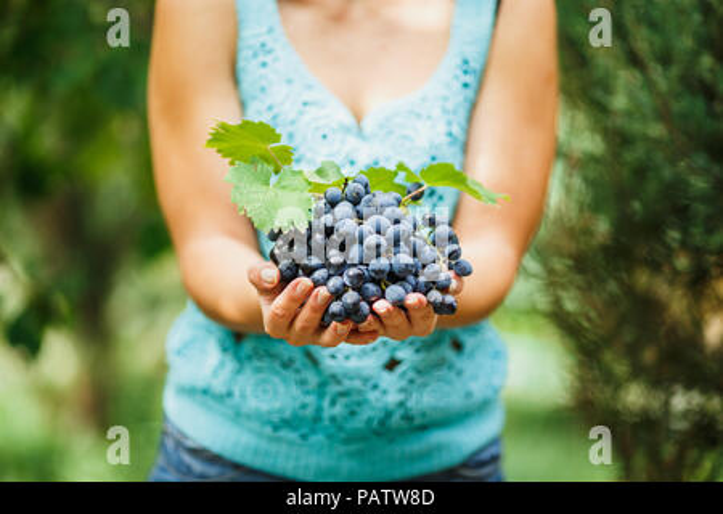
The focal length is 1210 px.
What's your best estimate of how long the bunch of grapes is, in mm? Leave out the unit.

176

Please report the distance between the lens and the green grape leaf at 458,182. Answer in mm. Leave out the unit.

1094

